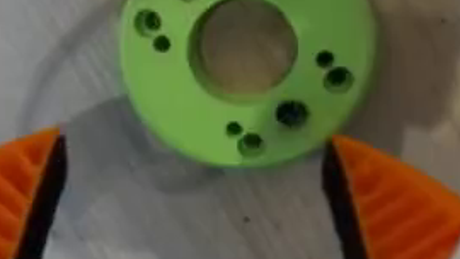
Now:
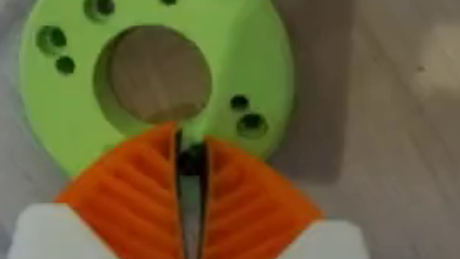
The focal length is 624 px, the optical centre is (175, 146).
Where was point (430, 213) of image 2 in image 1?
[450, 161]
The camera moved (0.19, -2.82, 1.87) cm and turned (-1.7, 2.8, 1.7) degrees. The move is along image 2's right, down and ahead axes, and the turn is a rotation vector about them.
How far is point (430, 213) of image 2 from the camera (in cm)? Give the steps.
Same point in image 1: (450, 161)
Lens distortion: small
With the camera's turn undone = (450, 161) rotated by (1.7, -2.8, -1.7) degrees = (414, 135)
Disparity in y = 135 - 213 = -78 px
Pixels from centre = 135 - 146 = -11 px
Depth = (focal length * move down - pixels from centre * move ahead) / disparity = (624 * (-2.82) - (-11) * 1.87) / (-78) = (-1759.68 - (-20.57)) / (-78) = -1739.11 / (-78) = 22.3 cm
